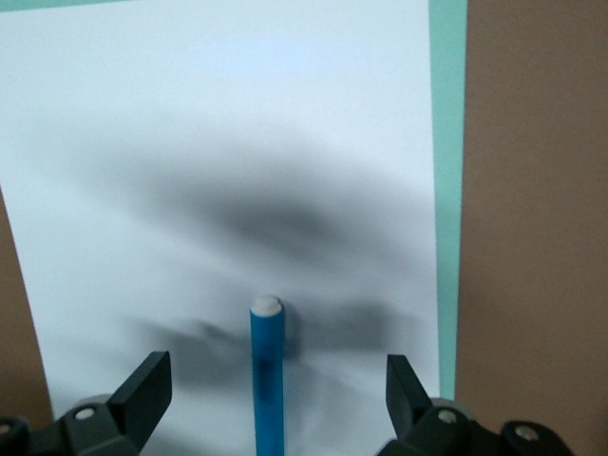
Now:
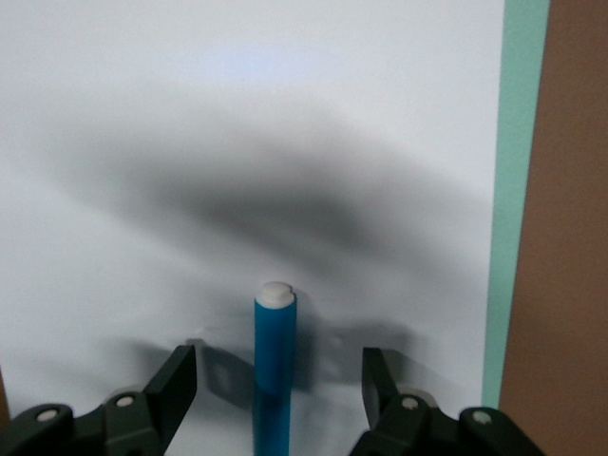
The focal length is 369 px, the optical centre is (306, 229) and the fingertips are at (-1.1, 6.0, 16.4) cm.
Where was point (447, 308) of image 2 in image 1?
[406, 289]
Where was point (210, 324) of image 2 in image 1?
[213, 307]
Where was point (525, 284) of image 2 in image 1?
[468, 265]
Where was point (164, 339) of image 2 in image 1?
[174, 321]
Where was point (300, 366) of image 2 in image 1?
[289, 341]
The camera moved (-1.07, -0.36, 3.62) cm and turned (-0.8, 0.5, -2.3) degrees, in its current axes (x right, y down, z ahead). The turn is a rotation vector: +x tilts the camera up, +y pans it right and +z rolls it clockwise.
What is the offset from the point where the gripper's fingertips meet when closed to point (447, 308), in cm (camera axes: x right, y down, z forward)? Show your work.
In image 1: (406, 289)
Lens distortion: small
Corrected for the turn = (406, 289) rotated by (0.8, -0.5, 2.3) degrees = (400, 287)
Parallax in x = 400 - 447 = -47 px
Pixels from centre = 400 - 306 = 94 px
Depth = (focal length × move right - pixels from centre × move ahead) / parallax = (369 × (-1.07) - 94 × 3.62) / (-47) = (-394.83 - 340.28) / (-47) = -735.11 / (-47) = 15.6 cm
Right of the camera = (x - centre x) × depth / focal length = (447 - 306) × 15.6 / 369 = 6.0 cm
Down from the camera = (y - centre y) × depth / focal length = (308 - 229) × 15.6 / 369 = 3.3 cm
From the fingertips = (right, down, depth) - fingertips = (6.0, 3.3, 15.6) - (-1.1, 6.0, 16.4) = (7.1, -2.7, -0.8) cm
Would closing now pinch that exact spot? no
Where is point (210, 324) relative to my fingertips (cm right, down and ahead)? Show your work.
In image 1: (213, 307)
Lens distortion: small
Corrected for the turn = (213, 307) rotated by (0.8, -0.5, 2.3) degrees = (207, 298)
Parallax in y = 298 - 324 = -26 px
Pixels from centre = 298 - 229 = 69 px
Depth = (focal length × move down - pixels from centre × move ahead) / parallax = (369 × (-0.36) - 69 × 3.62) / (-26) = (-132.84 - 249.78) / (-26) = -382.62 / (-26) = 14.7 cm
Right of the camera = (x - centre x) × depth / focal length = (210 - 306) × 14.7 / 369 = -3.8 cm
Down from the camera = (y - centre y) × depth / focal length = (324 - 229) × 14.7 / 369 = 3.8 cm
From the fingertips = (right, down, depth) - fingertips = (-3.8, 3.8, 14.7) - (-1.1, 6.0, 16.4) = (-2.7, -2.2, -1.7) cm
Would closing now pinch that exact spot? no
